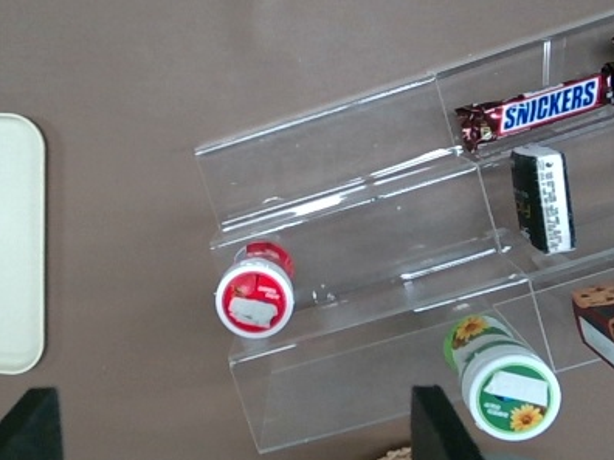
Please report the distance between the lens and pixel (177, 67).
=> 22.2in.
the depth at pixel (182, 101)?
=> 22.4in.
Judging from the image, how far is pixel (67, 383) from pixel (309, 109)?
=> 14.4in.
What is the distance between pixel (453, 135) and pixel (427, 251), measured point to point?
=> 4.4in.
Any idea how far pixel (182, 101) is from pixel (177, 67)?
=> 1.3in.
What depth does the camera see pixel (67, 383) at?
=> 24.7in.
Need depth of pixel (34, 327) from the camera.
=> 24.2in.
